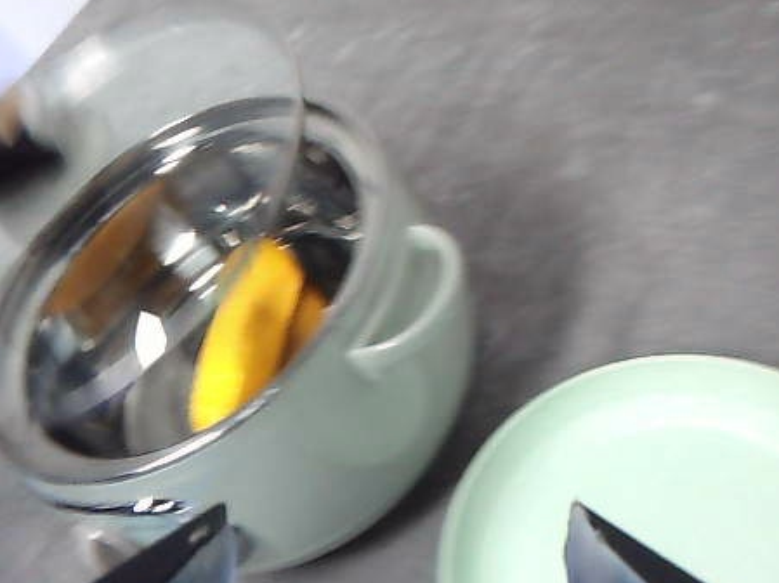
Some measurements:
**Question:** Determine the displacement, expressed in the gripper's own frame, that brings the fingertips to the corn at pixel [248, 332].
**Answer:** left: 8.1 cm; down: 6.0 cm; forward: 28.6 cm

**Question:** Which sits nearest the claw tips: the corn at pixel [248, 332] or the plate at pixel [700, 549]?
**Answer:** the plate

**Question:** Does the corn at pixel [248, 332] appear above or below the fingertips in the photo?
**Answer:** above

